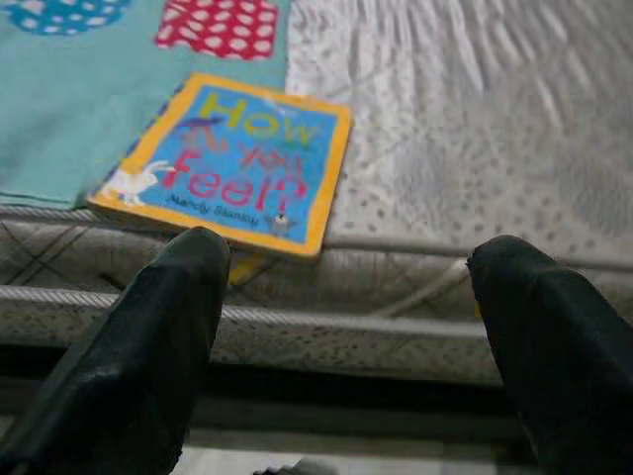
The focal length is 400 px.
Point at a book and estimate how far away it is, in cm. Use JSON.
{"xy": [232, 158], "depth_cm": 34.2}
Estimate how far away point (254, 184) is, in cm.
32.5
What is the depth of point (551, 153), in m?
0.39
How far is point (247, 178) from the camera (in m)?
0.33
